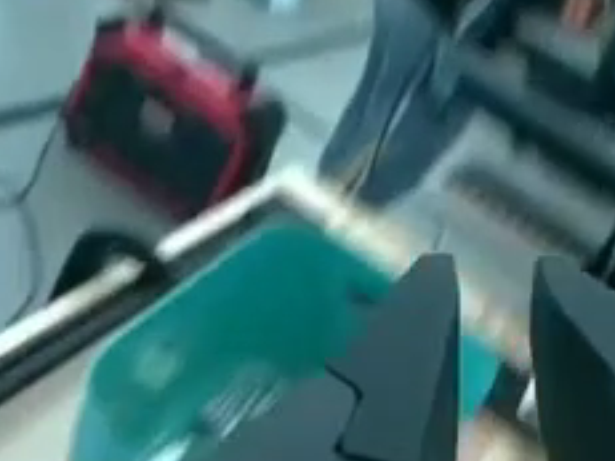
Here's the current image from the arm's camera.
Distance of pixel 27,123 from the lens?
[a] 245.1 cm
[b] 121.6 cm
a
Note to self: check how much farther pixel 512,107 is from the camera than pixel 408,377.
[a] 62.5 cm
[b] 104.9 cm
b
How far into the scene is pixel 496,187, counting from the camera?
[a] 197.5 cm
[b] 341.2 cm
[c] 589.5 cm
b
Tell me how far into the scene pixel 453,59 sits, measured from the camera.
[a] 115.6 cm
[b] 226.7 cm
a
